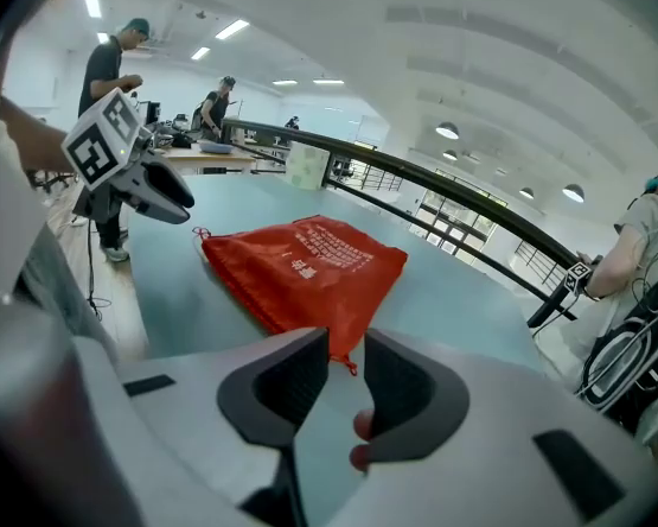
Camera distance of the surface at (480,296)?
The camera is 16.0 inches from the surface at (480,296).
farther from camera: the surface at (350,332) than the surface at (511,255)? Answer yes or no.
no
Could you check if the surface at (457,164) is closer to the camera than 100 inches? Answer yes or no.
no
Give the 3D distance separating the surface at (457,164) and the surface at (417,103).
The distance is about 90.5 inches.
